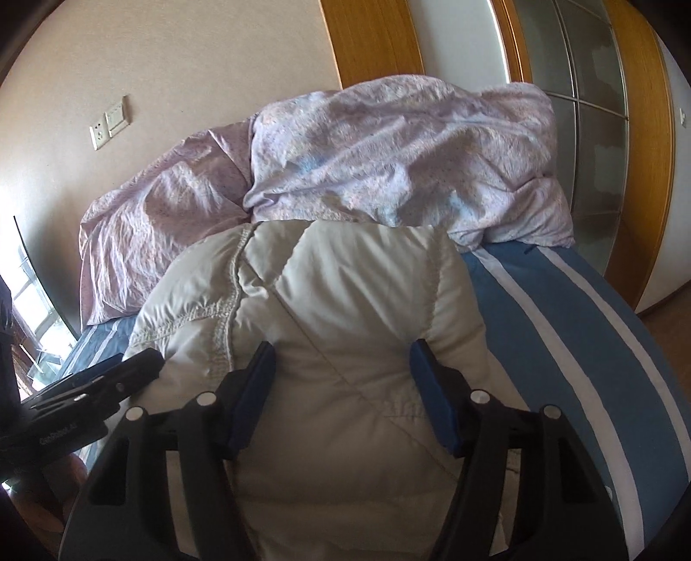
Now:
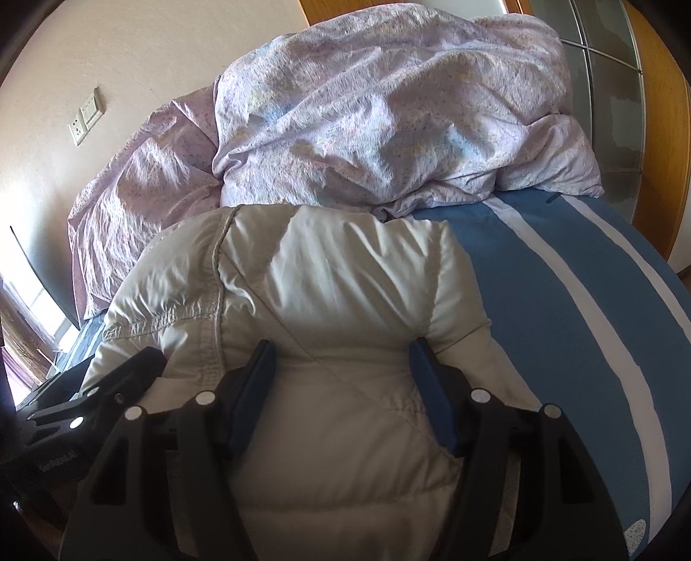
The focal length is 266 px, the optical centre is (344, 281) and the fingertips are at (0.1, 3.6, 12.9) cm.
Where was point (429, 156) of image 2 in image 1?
[433, 215]
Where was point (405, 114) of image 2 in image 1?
[420, 181]
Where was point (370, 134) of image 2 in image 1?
[391, 196]
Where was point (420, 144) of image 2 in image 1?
[427, 204]
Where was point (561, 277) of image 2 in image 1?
[530, 315]
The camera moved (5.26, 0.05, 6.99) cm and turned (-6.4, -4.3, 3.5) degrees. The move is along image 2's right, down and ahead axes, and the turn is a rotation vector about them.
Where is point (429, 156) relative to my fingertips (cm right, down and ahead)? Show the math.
In image 1: (433, 215)
Lens distortion: too large to triangulate
Depth ≈ 28.2 cm
Right of the camera ≈ 10.2 cm
Down from the camera ≈ -15.0 cm
From the fingertips = (right, down, depth) - fingertips = (10.2, -15.0, 28.2) - (0.1, 3.6, 12.9) = (10.1, -18.6, 15.3) cm
Is that point where the fingertips would close? no
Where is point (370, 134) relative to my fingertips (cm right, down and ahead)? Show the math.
In image 1: (391, 196)
Lens distortion: noticeable, but triangulation still works here
Corrected for the turn = (391, 196) rotated by (6.4, 4.3, -3.5) degrees = (408, 157)
Shift in x = 408 - 370 = 38 px
Pixels from centre = 408 - 344 = 64 px
Depth = (focal length · move right - pixels from centre · move ahead) / shift = (266 · 5.26 - 64 · 6.99) / 38 = (1399.16 - 447.36) / 38 = 951.8 / 38 = 25.0 cm
Right of the camera ≈ 2.8 cm
Down from the camera ≈ -15.6 cm
From the fingertips = (right, down, depth) - fingertips = (2.8, -15.6, 25.0) - (0.1, 3.6, 12.9) = (2.7, -19.2, 12.1) cm
Is that point where the fingertips would close? no
